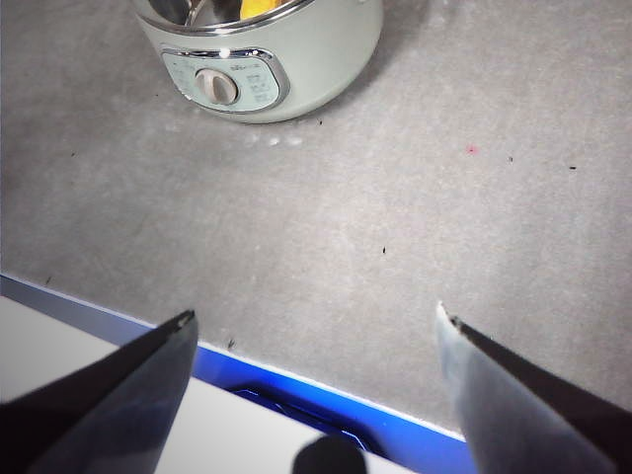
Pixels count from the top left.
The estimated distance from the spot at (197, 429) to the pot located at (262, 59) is 31.9 cm.
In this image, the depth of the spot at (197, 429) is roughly 37.0 cm.
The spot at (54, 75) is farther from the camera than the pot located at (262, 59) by 19.4 cm.
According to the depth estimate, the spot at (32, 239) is 48.0 cm from the camera.
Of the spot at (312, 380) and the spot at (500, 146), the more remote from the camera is the spot at (500, 146).
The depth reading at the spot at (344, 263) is 40.7 cm.
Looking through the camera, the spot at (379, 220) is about 41.8 cm away.
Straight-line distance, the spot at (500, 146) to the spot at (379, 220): 13.6 cm.
